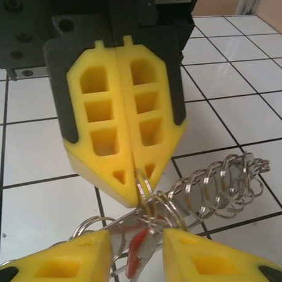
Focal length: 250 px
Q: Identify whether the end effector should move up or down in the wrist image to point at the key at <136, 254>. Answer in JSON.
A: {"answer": "down"}
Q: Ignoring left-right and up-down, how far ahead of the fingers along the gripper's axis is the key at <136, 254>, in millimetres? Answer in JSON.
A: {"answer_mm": 12}
